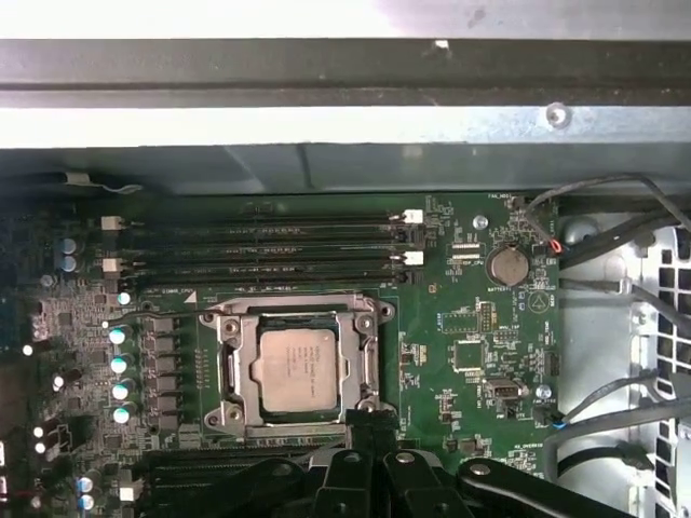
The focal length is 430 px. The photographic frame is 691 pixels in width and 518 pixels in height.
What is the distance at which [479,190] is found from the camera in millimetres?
224

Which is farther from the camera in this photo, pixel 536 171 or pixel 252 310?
pixel 252 310

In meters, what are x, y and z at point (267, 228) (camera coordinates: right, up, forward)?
(-0.041, 0.019, 0.227)

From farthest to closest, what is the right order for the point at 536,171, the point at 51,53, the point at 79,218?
the point at 79,218 → the point at 536,171 → the point at 51,53

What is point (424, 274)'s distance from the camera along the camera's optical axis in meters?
0.23

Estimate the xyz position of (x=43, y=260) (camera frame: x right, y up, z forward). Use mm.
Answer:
(-159, 2, 223)

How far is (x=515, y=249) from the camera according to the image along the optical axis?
0.23 metres

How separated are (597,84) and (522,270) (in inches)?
6.35

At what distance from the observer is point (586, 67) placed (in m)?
0.08

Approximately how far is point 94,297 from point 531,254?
238 mm

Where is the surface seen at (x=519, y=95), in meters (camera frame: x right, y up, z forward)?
(0.033, 0.032, 0.080)

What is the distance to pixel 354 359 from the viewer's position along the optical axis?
0.23m

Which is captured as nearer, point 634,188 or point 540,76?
point 540,76

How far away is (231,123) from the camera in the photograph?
0.08 m

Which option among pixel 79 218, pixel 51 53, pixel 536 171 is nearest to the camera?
pixel 51 53

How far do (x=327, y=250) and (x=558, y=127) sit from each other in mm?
156

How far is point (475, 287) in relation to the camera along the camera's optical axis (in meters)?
0.23

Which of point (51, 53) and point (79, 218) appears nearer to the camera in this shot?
point (51, 53)

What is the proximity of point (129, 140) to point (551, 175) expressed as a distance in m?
0.18

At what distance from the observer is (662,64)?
8.1cm

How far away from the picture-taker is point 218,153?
0.523 ft

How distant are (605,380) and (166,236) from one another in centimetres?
26.7

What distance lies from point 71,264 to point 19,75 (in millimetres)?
166
